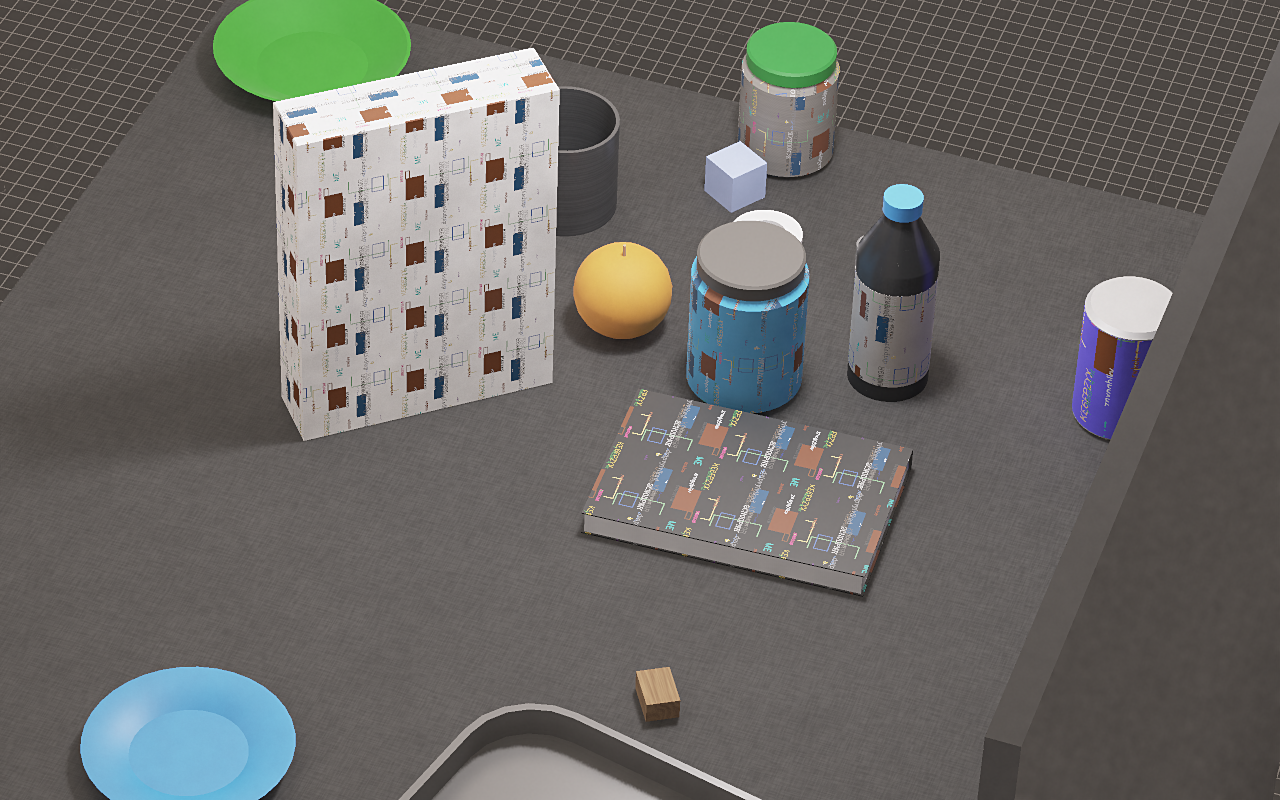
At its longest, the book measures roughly 22 centimeters.
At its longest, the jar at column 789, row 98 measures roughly 13 centimeters.
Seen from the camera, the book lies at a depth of 330 centimeters.
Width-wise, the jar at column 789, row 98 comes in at 8 centimeters.
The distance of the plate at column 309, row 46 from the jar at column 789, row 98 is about 44 centimeters.
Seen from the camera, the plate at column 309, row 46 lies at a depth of 373 centimeters.
